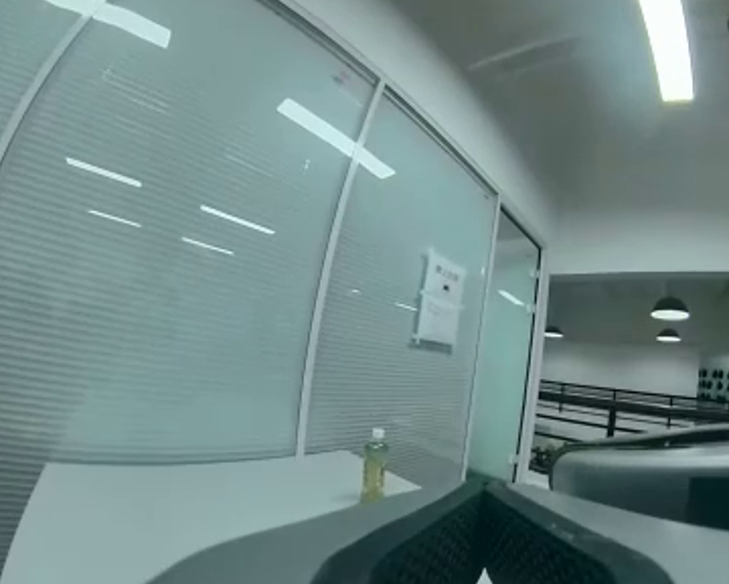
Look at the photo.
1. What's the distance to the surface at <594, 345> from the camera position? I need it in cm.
428 cm
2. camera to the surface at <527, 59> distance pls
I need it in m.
1.70 m
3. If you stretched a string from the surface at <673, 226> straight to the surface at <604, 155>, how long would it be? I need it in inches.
39 in
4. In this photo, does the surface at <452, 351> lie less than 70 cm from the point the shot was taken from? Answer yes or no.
No
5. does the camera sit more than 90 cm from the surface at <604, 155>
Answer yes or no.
Yes
